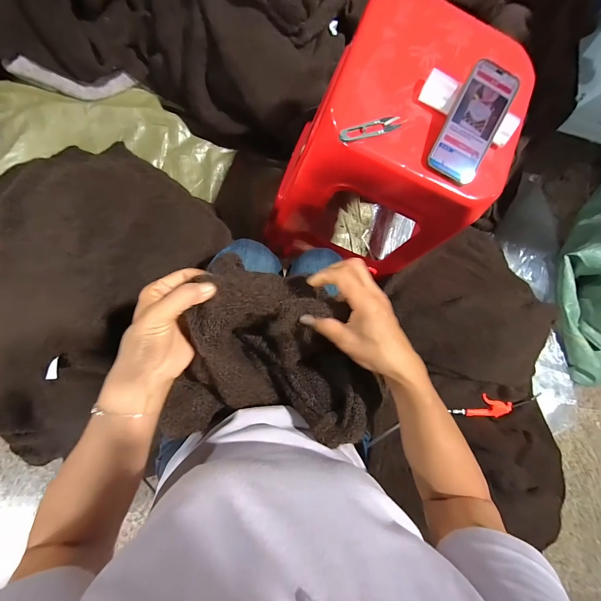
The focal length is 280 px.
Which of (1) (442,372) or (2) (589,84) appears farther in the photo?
(2) (589,84)

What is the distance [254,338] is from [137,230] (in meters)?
0.287

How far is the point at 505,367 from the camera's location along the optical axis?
0.700 meters

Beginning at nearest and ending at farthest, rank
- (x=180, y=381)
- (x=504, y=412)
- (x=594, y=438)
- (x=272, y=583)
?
(x=272, y=583)
(x=180, y=381)
(x=504, y=412)
(x=594, y=438)

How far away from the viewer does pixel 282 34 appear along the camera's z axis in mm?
653

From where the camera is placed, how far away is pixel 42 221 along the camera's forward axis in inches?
16.16

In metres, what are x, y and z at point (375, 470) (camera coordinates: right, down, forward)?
(0.194, 0.442, 0.727)

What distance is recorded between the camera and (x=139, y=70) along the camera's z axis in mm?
813

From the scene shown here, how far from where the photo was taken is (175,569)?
175mm

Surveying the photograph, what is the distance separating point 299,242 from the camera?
794mm

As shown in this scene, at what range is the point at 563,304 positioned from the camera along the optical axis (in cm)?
95.9

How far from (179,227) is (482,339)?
2.332ft

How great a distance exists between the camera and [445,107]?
1.369 feet

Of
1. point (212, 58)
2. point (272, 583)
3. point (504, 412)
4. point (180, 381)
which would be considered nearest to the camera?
point (272, 583)

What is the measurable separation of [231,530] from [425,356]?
0.624 meters

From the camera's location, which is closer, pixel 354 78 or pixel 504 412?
pixel 354 78

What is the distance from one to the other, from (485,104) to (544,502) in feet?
2.882

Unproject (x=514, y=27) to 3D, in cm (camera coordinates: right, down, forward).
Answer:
(50.7, -64.8, 66.2)

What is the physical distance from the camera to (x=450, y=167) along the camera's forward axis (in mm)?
415

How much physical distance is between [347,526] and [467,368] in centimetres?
58.6

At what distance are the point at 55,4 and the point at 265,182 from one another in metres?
0.644

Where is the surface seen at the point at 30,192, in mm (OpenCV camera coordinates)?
(-426, -171, 441)

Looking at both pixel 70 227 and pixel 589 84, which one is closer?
pixel 70 227
